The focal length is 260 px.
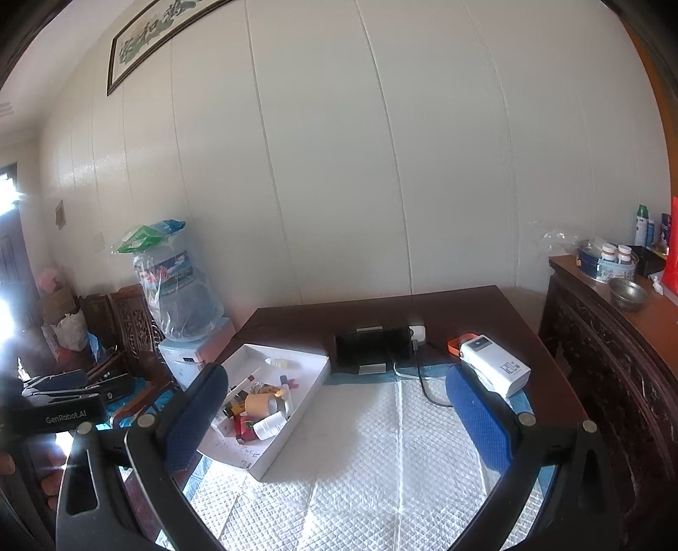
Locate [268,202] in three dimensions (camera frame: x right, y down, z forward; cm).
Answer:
(-20.8, -25.1, 74.2)

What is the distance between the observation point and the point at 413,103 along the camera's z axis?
1.821 ft

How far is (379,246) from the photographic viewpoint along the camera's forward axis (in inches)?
29.01

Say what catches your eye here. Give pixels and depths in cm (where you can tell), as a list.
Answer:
- white shallow box (305, 384)
- white power bank (496, 367): 36.3 cm
- white bottle (270, 425): 35.5 cm
- dark sideboard (615, 360)
- stand (372, 368): 48.2 cm

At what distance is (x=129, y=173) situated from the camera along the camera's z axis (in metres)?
0.776

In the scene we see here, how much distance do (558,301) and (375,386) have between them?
0.669m

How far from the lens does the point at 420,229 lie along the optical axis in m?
0.694

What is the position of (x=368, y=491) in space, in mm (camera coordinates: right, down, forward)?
(41, 272, 264)

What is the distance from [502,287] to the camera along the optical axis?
70.8cm

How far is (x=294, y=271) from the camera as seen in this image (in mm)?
815

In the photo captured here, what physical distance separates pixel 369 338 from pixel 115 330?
4.773ft

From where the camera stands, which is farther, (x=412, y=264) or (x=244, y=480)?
(x=412, y=264)

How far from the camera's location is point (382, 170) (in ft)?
2.134

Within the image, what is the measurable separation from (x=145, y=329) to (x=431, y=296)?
4.081ft

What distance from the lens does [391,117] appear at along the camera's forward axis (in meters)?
0.585

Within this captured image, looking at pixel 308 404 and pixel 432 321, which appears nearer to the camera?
pixel 308 404

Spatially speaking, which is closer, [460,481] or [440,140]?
[460,481]

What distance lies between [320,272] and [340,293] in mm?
92
